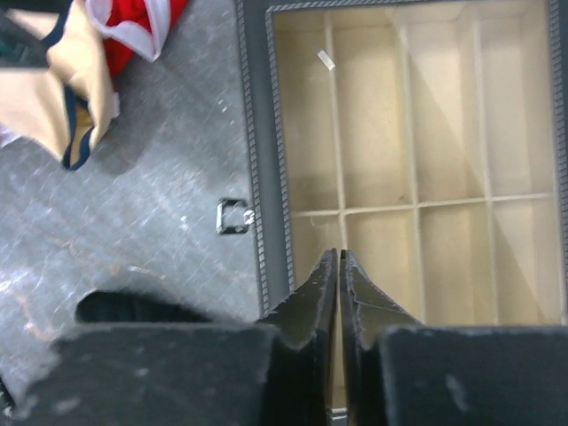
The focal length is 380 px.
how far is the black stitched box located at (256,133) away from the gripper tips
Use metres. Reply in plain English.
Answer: Close to 0.147 m.
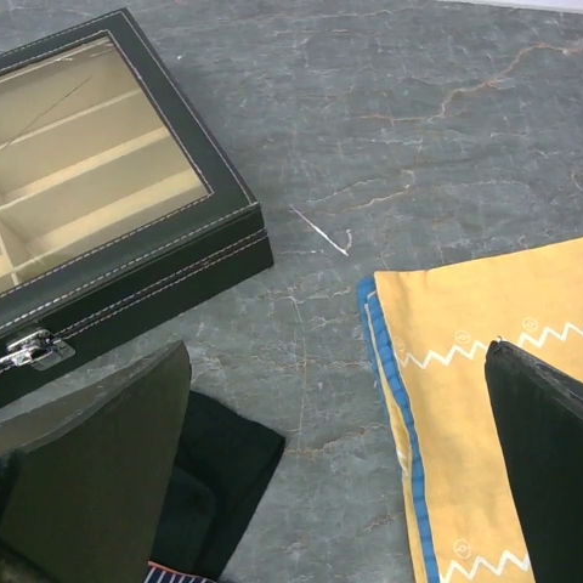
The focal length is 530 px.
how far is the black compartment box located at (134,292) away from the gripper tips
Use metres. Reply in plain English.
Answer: Close to 0.243 m.
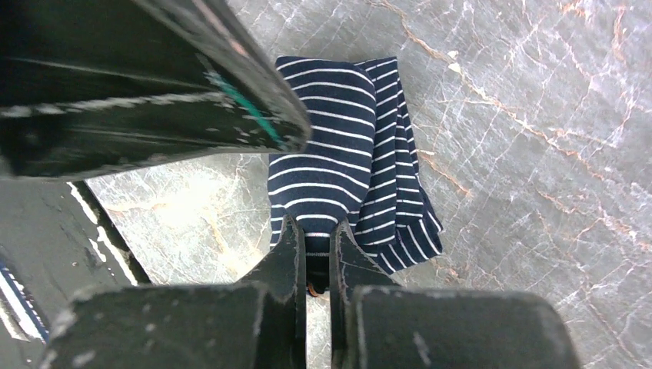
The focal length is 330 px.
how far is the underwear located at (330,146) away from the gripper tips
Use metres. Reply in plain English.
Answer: Close to 0.036 m.
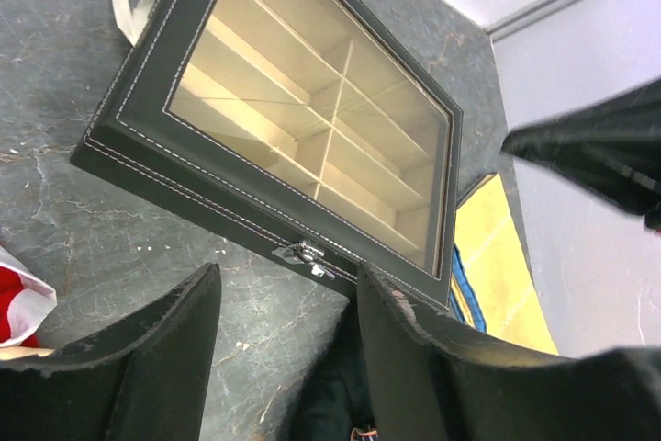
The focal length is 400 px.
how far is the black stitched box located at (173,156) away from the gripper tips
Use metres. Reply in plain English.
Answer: Close to 0.114 m.
